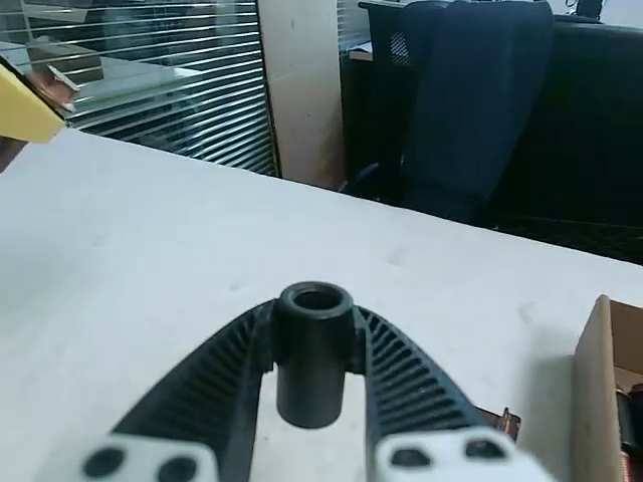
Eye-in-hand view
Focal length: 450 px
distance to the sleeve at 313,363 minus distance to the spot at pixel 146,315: -7.8 in.
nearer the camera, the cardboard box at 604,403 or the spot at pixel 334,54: The cardboard box at 604,403.
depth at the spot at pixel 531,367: 11.6 in.
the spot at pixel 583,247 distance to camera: 26.4 in.
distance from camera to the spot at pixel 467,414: 3.4 in.
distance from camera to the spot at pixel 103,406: 10.0 in.
